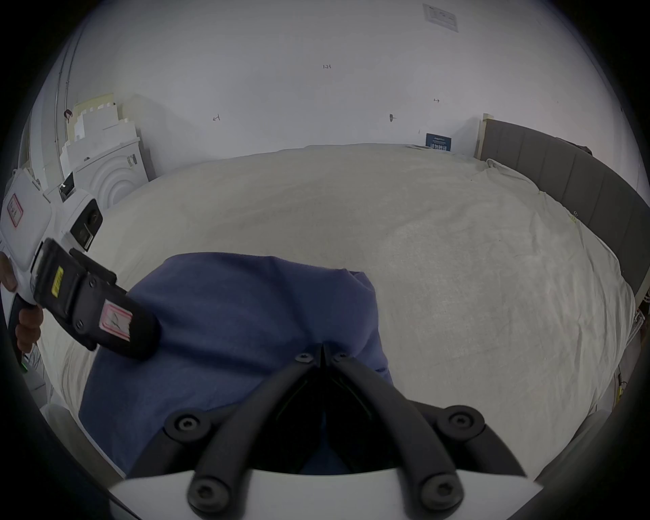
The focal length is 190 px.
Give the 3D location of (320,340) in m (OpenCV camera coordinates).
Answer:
(-0.003, 0.050, 0.114)

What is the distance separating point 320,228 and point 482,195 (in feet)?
1.378

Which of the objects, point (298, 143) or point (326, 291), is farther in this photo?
point (298, 143)

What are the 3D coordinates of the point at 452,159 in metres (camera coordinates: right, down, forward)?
(0.555, -0.439, 0.644)

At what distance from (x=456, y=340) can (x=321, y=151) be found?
803 millimetres

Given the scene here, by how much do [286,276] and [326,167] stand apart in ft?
1.355

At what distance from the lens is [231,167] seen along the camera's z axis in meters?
0.605

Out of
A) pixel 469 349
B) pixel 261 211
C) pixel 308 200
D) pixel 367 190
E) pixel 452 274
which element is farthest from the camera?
pixel 367 190

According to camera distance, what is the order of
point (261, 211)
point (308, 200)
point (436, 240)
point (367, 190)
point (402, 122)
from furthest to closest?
point (402, 122), point (367, 190), point (308, 200), point (261, 211), point (436, 240)

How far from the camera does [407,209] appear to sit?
0.283 m

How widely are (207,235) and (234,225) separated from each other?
0.142 feet

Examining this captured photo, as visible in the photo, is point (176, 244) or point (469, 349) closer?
point (469, 349)

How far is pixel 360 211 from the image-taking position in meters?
0.277

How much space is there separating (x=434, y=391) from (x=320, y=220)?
23.3 cm

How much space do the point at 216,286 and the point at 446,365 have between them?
0.189 metres

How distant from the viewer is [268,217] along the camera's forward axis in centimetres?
27.1

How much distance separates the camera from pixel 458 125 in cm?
78.0

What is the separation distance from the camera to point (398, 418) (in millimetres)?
43

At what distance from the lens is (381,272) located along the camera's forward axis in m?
0.187

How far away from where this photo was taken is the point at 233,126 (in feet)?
2.756

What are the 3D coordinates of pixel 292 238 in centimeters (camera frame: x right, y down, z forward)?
(-3.9, -2.6, 23.0)

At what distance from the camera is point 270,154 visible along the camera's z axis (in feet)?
2.660

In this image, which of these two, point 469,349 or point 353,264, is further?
point 353,264
